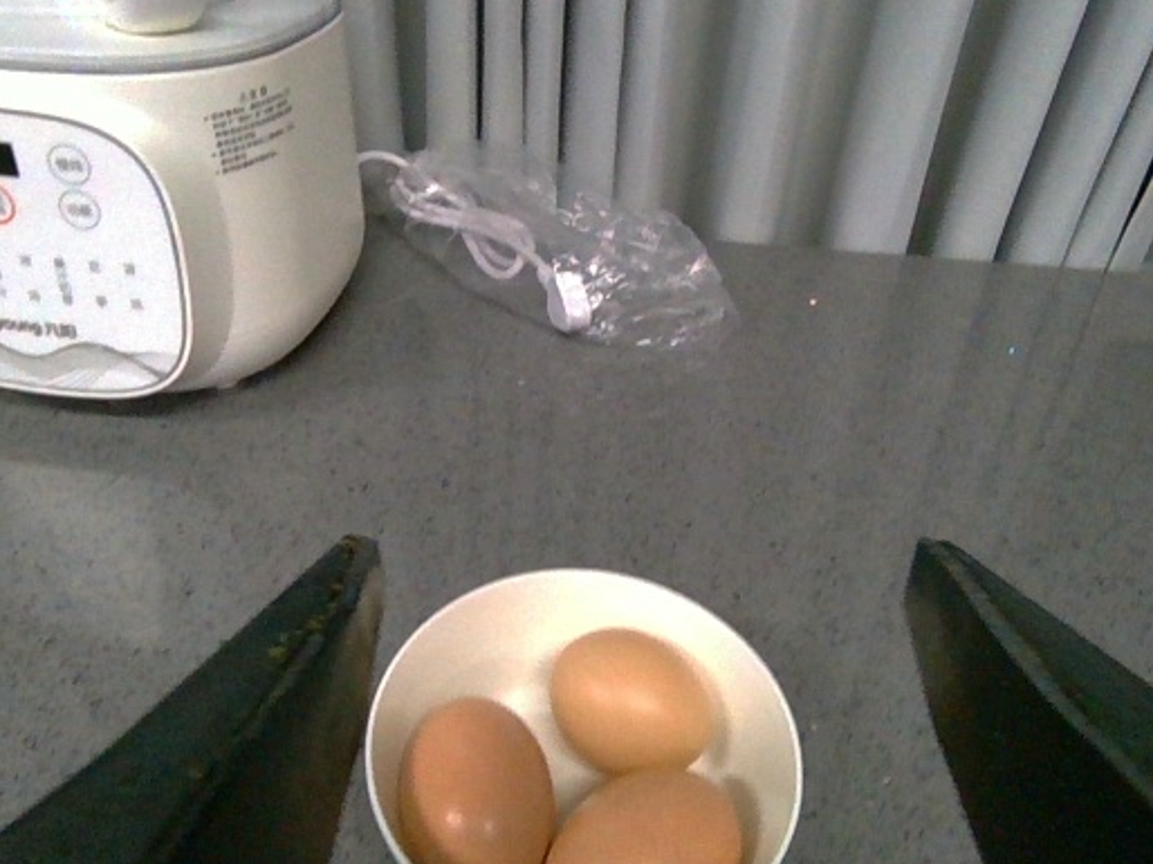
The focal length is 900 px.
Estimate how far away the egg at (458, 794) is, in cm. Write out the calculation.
Actual size ≈ 4.1 cm
Opposite edges: (400, 794), (552, 794)
Size in the image = 552 − 400 = 152 px
Distance from the camera = focal length × actual size ÷ size in the image = 900 × 4.1 ÷ 152 = 24.3 cm
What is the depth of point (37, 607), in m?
0.331
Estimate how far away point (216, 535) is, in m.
0.367
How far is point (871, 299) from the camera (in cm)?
58.6
